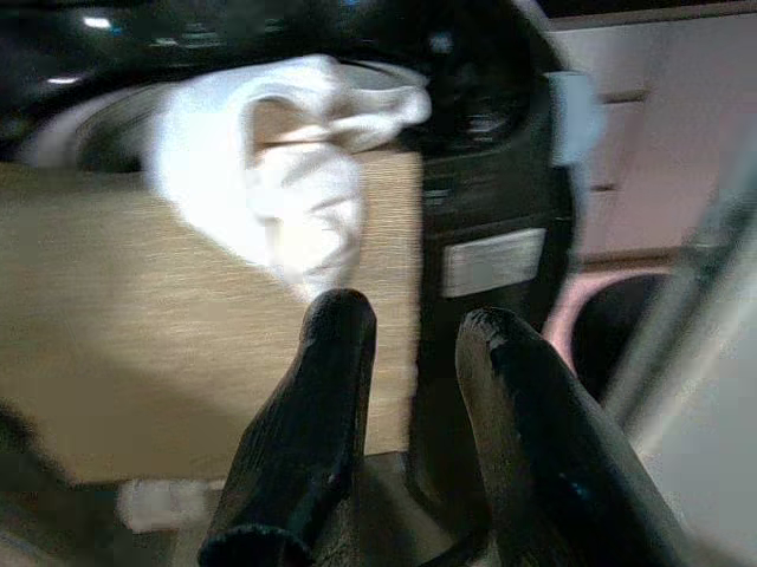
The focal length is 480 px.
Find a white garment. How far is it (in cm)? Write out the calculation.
Pixel: (288, 212)
Edge pixels: (227, 249), (322, 55)
Size in the image = sqrt((322 - 227)**2 + (249 - 55)**2) = 216 px
Actual size ~ 12.8 cm
Depth = focal length * actual size / size in the image = 480 * 12.8 / 216 = 28.4 cm
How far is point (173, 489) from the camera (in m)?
0.471
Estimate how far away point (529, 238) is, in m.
0.347
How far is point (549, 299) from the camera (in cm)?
39.9
